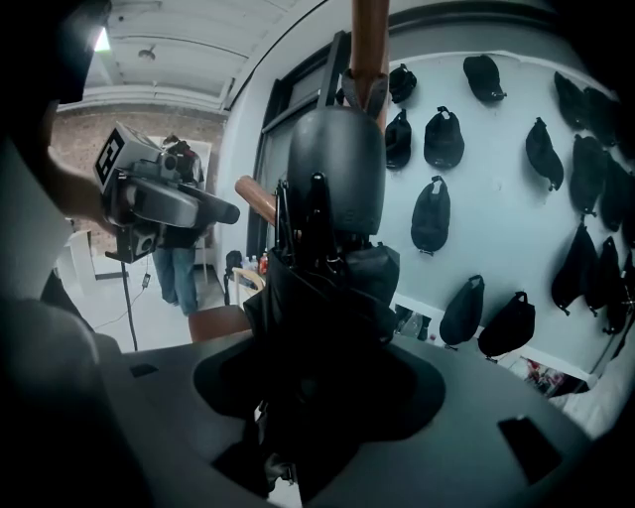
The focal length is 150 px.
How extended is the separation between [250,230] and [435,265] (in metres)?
1.623

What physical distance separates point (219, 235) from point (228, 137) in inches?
48.64

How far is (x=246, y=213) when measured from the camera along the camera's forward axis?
1498 mm

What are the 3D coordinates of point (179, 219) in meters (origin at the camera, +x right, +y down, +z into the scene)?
(-0.114, -0.028, 0.096)

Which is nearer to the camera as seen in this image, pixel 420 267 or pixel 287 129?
pixel 420 267

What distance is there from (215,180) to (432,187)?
2.621 meters

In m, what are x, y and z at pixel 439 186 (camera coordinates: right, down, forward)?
(0.435, -0.243, 0.423)

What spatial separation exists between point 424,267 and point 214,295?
2052 millimetres

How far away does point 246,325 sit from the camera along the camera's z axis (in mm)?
781

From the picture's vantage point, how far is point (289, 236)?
0.278 feet

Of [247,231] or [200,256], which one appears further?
[200,256]

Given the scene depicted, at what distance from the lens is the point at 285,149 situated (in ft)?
3.406

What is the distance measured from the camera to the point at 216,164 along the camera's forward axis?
75.02 inches

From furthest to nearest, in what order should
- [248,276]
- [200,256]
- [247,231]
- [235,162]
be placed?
1. [200,256]
2. [247,231]
3. [235,162]
4. [248,276]

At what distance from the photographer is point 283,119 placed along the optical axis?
0.994 metres

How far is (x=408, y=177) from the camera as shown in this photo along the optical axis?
20.53 inches

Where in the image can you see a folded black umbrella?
(327, 298)

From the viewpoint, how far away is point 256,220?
1.559m
